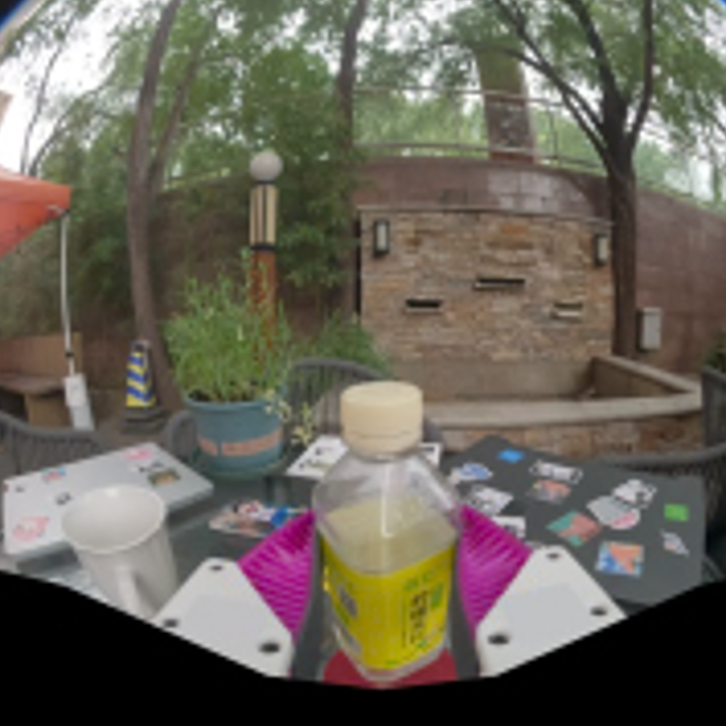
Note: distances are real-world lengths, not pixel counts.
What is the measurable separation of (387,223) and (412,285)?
2.036ft

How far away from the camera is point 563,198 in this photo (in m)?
2.869

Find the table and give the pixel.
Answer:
[580, 522]

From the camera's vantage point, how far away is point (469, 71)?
2710mm

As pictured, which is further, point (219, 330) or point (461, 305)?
point (461, 305)

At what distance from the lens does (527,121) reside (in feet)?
9.075

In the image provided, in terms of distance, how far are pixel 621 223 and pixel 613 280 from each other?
0.620 meters

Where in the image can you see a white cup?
[116, 535]

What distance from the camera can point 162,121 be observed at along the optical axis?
91.01 inches

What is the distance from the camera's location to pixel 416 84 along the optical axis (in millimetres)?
2811

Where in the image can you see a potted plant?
[231, 367]

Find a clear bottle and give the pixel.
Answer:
(387, 543)

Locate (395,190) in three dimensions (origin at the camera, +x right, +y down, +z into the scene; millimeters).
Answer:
(287, -1603, 3056)

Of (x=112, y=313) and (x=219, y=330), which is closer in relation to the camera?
(x=219, y=330)

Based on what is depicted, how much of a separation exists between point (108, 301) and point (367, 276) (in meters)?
2.574

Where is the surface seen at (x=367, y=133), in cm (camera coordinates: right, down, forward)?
(0.8, -223.3, 297.0)

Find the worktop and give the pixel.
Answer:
(239, 559)

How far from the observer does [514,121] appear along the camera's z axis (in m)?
2.786

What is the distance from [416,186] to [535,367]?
2.044 meters

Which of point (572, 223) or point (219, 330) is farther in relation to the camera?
point (572, 223)

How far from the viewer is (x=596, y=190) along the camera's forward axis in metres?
2.795

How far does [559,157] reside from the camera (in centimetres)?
279.7
